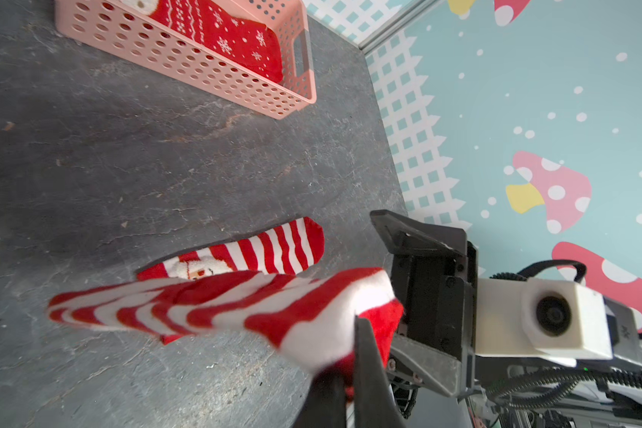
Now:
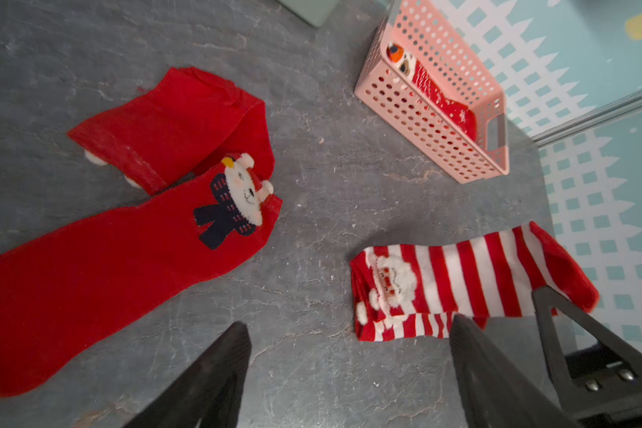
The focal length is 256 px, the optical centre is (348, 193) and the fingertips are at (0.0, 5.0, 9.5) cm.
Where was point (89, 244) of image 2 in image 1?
out of view
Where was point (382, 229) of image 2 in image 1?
[175, 210]
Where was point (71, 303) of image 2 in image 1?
out of view
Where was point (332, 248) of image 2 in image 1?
[92, 267]
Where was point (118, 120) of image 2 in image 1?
out of view
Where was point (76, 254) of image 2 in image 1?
out of view
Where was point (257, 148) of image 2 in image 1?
out of view
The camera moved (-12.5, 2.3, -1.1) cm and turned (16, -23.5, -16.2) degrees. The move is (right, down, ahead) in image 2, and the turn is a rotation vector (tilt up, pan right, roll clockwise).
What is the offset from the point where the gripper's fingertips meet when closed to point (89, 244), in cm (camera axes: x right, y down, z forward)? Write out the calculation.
In image 1: out of view, so can't triangulate
Depth by eye: about 18.5 cm
Right of the camera: about -18.8 cm
Down from the camera: about 3.5 cm
From the fingertips = (right, down, depth) - fingertips = (-18.8, 3.5, 18.5) - (0.0, 5.0, 9.5) = (-18.8, -1.5, 9.0) cm
Between the fingers? no
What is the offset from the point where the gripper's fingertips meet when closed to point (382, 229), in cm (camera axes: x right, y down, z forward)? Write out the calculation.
In image 1: (175, 210)
Lens distortion: small
With the camera's turn undone = (175, 210) rotated by (-16, 23.5, 16.2) degrees = (289, 246)
Disparity in x = 289 - 382 = -93 px
Pixels from centre = 289 - 348 = -59 px
Depth = (focal length * move right - pixels from centre * move ahead) / disparity = (256 * (-12.5) - (-59) * (-1.1)) / (-93) = (-3200 - 64.9) / (-93) = -3264.9 / (-93) = 35.1 cm
Right of the camera: about 4.7 cm
Down from the camera: about 4.6 cm
From the fingertips = (right, down, depth) - fingertips = (4.7, 4.6, 35.1) - (0.0, 5.0, 9.5) = (4.7, -0.4, 25.6) cm
Between the fingers? no
